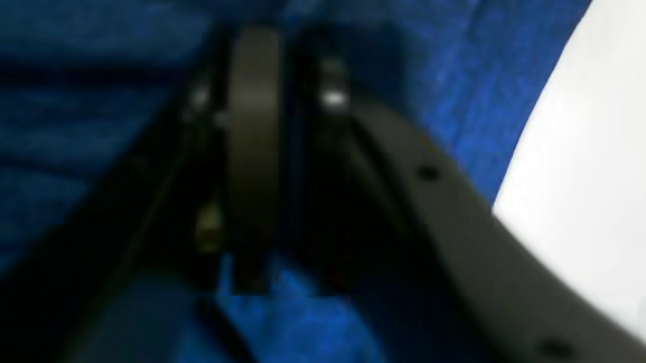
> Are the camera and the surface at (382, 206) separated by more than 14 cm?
nope
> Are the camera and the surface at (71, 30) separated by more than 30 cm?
nope
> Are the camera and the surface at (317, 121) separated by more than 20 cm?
nope
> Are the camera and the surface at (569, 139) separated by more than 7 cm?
yep
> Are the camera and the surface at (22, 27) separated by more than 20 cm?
nope
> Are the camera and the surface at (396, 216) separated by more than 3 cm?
yep
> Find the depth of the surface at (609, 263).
16.3 cm from the camera.
